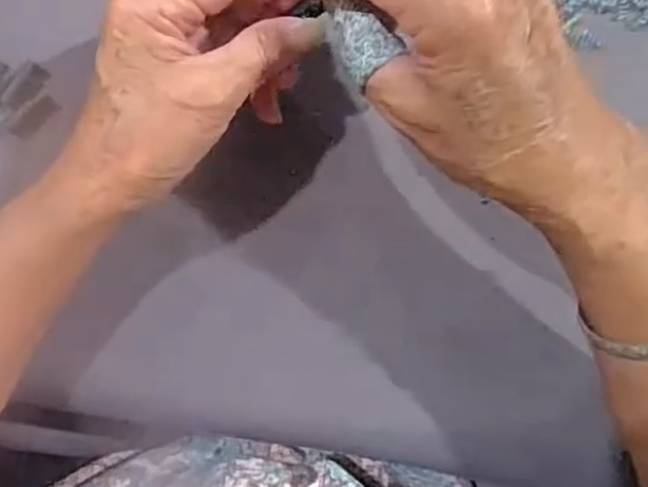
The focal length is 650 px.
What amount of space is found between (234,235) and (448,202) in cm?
11.2

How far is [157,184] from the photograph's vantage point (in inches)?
9.91

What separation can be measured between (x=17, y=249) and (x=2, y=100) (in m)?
0.090

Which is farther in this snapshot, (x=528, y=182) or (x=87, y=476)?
(x=87, y=476)

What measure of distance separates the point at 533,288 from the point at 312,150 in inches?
5.40

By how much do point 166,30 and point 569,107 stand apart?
14.9cm

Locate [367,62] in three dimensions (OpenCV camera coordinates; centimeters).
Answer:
(1.5, -6.9, 24.2)

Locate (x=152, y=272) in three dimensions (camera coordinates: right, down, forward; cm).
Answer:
(-8.4, 1.3, 30.4)

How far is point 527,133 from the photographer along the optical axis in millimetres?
225

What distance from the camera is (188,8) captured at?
0.244 m

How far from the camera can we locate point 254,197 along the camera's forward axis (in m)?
0.316

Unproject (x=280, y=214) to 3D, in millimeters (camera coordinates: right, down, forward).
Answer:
(-23, -15, 320)

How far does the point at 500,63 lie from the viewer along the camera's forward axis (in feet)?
0.696

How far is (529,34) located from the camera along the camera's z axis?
0.214m

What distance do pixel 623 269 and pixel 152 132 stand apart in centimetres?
17.8

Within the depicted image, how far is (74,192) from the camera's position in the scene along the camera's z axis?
0.797 feet

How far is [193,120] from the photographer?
245 mm

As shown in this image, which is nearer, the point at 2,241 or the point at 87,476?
the point at 2,241

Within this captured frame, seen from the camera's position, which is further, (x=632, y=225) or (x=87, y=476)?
(x=87, y=476)

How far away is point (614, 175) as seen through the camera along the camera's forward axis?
0.783 ft

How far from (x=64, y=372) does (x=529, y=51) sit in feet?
0.783
